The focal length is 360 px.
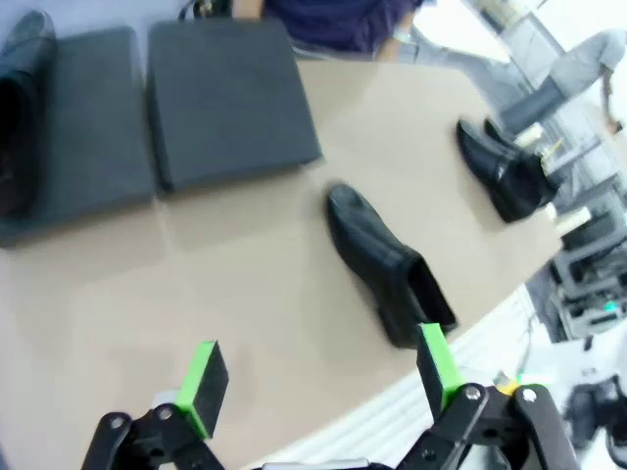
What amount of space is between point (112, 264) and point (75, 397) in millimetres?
165

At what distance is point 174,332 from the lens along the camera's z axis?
0.384 m

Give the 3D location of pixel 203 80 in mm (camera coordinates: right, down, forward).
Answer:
(-146, -207, 413)

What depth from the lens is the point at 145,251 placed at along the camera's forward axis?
15.81 inches

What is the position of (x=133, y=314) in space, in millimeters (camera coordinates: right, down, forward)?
(-211, 85, 370)

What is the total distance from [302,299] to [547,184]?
56.7cm

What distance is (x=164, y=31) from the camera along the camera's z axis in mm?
390

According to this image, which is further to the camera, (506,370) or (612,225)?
(612,225)

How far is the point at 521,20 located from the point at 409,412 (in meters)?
4.038

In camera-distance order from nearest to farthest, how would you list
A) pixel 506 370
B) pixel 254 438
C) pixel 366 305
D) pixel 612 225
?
pixel 254 438 < pixel 366 305 < pixel 506 370 < pixel 612 225

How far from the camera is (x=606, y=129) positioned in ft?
5.167

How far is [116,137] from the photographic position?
353mm

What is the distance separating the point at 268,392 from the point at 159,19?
7.030 feet

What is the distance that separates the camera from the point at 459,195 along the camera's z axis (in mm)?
678

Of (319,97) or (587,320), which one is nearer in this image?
(319,97)

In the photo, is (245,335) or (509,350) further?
(509,350)

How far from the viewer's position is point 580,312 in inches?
85.45

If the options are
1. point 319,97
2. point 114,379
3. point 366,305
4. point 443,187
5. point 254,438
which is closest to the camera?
point 114,379

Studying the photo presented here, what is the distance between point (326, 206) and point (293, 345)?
0.675 feet

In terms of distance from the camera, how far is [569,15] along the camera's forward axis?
7.931ft

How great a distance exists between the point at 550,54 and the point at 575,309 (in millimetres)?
2598

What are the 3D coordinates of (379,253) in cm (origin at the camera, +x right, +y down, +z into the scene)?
(8.3, 1.6, 46.1)

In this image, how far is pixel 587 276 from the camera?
2101 millimetres
